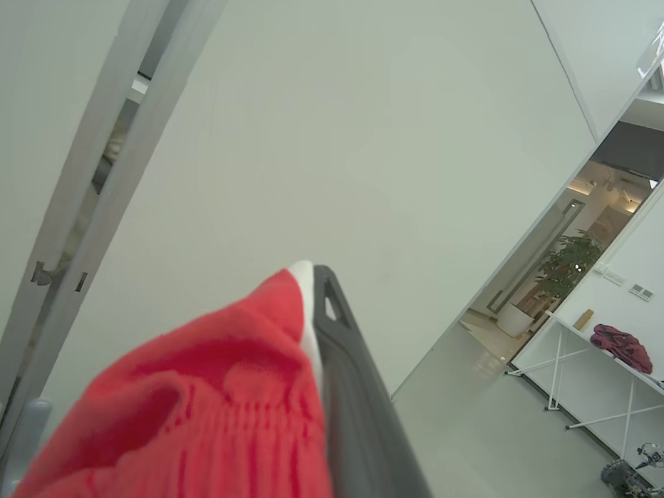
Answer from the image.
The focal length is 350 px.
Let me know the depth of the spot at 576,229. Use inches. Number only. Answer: 146.2
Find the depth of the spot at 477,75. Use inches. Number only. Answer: 25.3
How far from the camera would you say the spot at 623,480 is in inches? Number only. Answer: 81.8
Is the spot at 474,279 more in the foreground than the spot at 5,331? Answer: Nope
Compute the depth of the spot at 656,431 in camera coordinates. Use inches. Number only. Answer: 96.1
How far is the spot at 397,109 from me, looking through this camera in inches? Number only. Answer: 23.5
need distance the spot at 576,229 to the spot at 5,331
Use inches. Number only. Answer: 173.7
